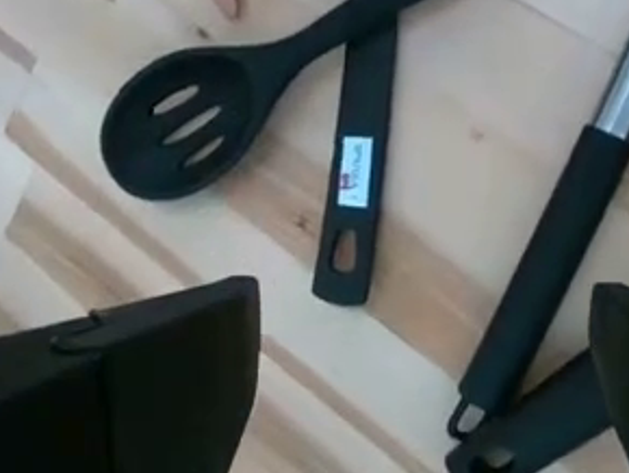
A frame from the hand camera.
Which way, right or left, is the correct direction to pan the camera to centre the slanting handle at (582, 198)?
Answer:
right
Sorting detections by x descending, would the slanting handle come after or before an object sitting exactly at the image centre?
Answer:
before
